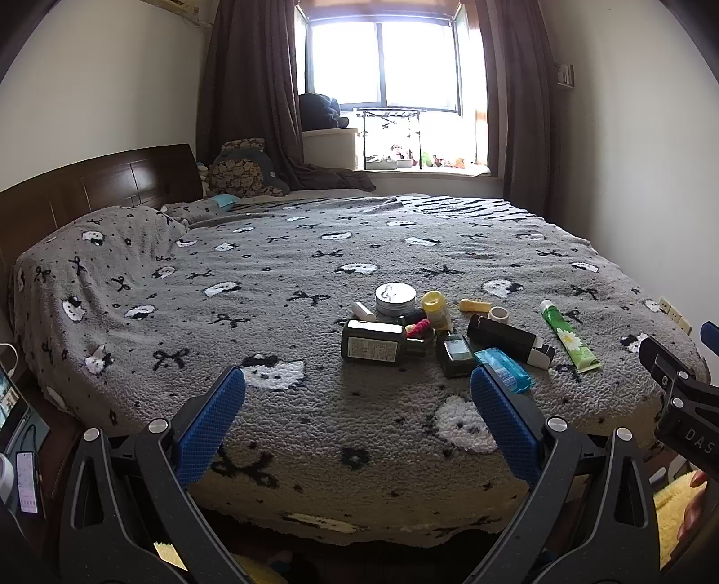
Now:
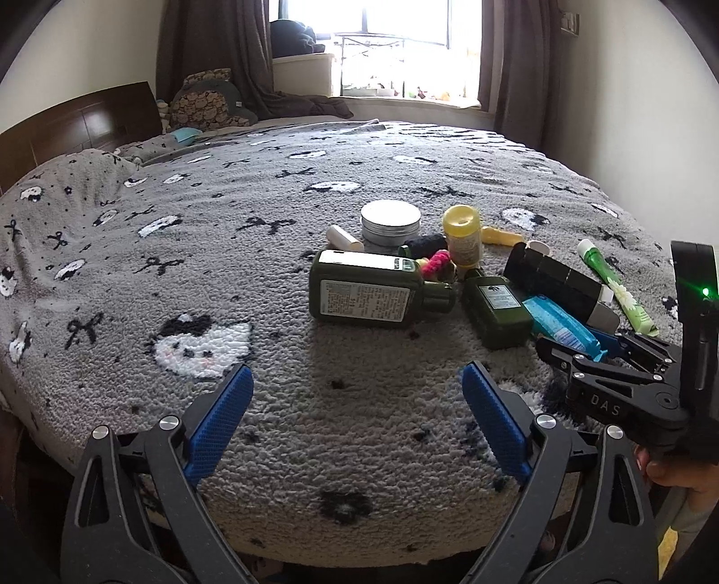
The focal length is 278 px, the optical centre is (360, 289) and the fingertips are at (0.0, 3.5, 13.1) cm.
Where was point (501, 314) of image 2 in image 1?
[454, 358]
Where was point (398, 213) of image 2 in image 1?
[400, 294]
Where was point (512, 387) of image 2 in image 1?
[458, 398]
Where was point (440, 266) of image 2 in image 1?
[422, 329]
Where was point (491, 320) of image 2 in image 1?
[448, 362]
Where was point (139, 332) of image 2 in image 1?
[225, 363]
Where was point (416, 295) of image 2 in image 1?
[401, 346]
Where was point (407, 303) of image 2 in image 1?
[396, 350]
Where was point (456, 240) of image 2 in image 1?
[430, 313]
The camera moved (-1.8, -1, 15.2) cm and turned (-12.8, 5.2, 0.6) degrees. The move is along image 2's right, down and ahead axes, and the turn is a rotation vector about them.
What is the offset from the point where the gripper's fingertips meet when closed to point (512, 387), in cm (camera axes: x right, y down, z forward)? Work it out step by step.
Match in image 1: (458, 398)
Lens distortion: too large to triangulate
Estimated depth: about 15.9 cm
Right of the camera: about 10.4 cm
Down from the camera: about 6.7 cm
From the fingertips = (right, down, depth) - fingertips = (10.4, 6.7, 15.9) - (0.0, 3.5, 13.1) = (10.4, 3.2, 2.8) cm
Between the fingers? no
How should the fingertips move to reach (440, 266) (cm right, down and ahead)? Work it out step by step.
Match in image 1: (422, 329)
Lens distortion: small
With the camera's turn undone = (422, 329) rotated by (12.8, -5.2, -0.6) degrees = (396, 266)
Disparity in x = 396 - 440 = -44 px
Pixels from centre = 396 - 360 = 36 px
Depth = (focal length * move right - pixels from centre * move ahead) / disparity = (278 * (-1.8) - 36 * 15.2) / (-44) = (-500.4 - 547.2) / (-44) = -1047.6 / (-44) = 23.8 cm
Right of the camera: about 7.1 cm
Down from the camera: about -2.0 cm
From the fingertips = (right, down, depth) - fingertips = (7.1, -2.0, 23.8) - (0.0, 3.5, 13.1) = (7.1, -5.5, 10.7) cm
Between the fingers? no
